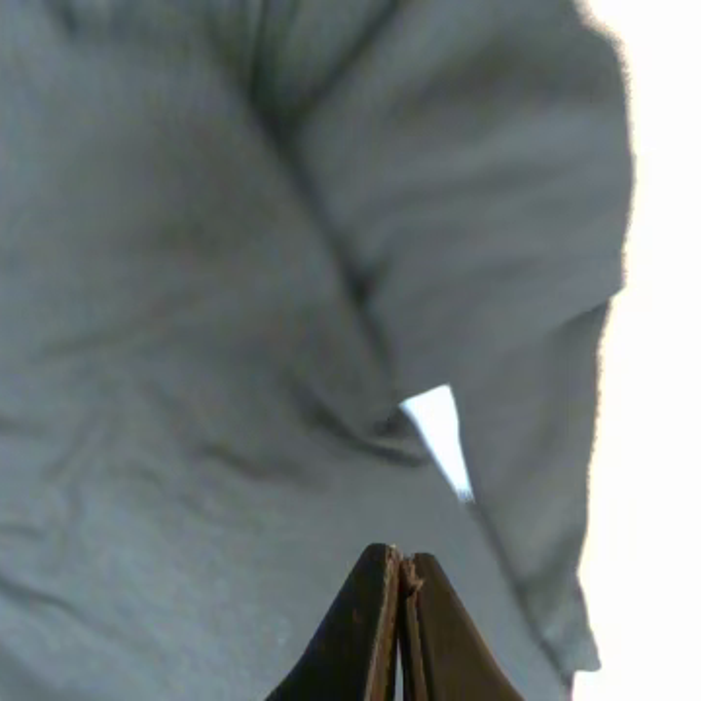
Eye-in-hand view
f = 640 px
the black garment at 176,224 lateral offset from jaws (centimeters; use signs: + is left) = +9
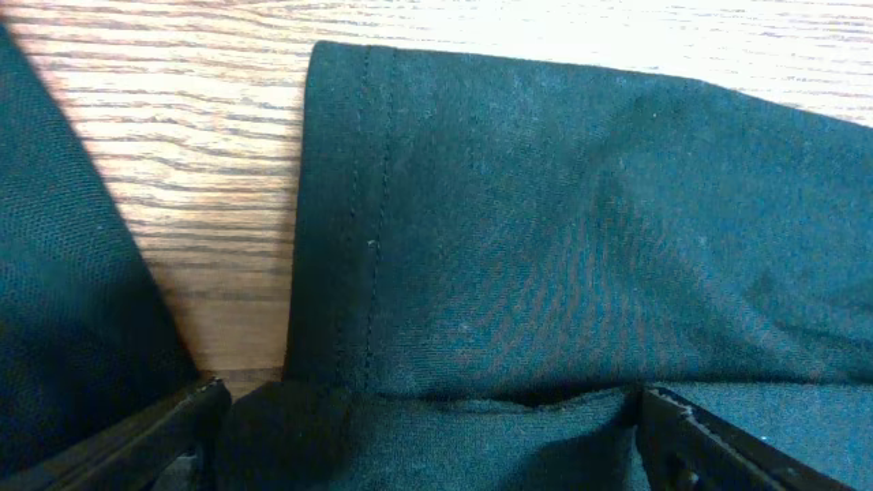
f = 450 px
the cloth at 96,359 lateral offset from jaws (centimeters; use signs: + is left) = +8
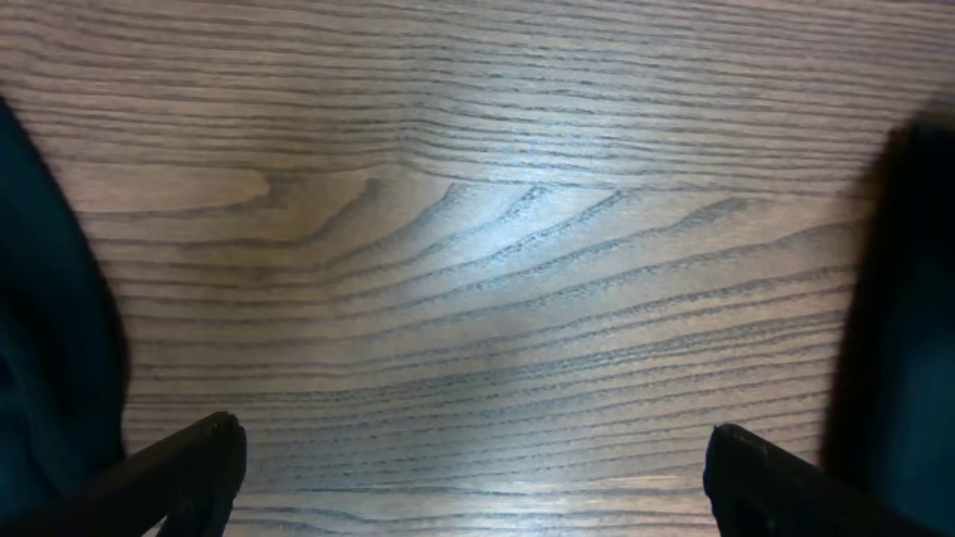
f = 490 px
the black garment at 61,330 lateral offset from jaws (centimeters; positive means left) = +13
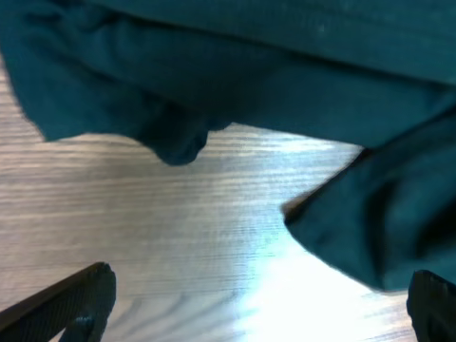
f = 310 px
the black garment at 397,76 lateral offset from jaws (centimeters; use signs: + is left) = -6
